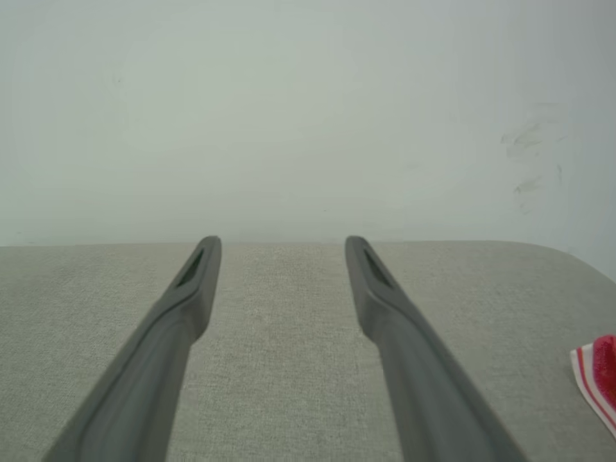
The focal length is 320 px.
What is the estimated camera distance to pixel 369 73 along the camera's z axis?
0.542 m

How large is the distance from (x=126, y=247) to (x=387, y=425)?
0.457m

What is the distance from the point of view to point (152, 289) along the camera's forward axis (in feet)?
1.172

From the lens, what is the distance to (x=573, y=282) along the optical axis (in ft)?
1.237

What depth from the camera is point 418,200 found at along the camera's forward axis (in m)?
0.631

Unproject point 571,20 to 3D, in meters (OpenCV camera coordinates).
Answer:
(0.415, -0.332, 0.504)

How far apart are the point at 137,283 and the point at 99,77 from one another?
0.444 metres

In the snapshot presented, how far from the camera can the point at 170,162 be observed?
61.3 centimetres

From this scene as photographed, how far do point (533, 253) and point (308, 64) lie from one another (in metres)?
0.449

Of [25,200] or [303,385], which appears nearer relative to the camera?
[303,385]

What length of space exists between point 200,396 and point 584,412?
273 millimetres

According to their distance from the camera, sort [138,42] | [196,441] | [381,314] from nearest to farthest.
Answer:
[381,314] → [196,441] → [138,42]

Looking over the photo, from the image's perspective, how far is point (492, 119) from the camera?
56.8 centimetres

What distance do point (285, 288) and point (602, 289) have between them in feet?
1.161

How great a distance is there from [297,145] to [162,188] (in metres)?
0.300

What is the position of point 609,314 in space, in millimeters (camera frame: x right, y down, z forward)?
(296, 83, 323)

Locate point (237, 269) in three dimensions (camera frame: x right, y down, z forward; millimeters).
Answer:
(-91, 49, 399)

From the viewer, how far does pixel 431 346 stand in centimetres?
7.3

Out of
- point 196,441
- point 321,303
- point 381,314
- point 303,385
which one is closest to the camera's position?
point 381,314

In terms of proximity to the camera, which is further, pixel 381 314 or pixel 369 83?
pixel 369 83

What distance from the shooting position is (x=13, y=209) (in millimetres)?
683

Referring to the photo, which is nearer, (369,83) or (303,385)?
(303,385)

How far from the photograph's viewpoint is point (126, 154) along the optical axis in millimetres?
611
